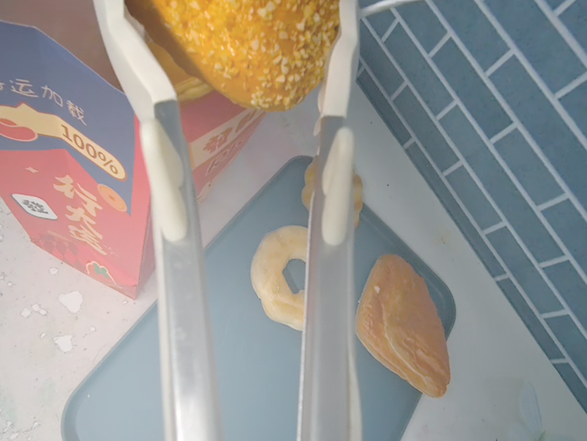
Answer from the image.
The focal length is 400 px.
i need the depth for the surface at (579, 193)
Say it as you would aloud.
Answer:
Forty-six centimetres.
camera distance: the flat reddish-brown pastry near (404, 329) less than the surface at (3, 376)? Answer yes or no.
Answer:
No.
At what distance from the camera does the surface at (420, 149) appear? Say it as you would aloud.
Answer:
Fifty-eight centimetres.
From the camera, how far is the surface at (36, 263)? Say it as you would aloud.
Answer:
Thirty-five centimetres.
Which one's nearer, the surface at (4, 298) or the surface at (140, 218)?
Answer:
The surface at (140, 218).
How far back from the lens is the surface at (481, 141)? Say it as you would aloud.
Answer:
Fifty-one centimetres.
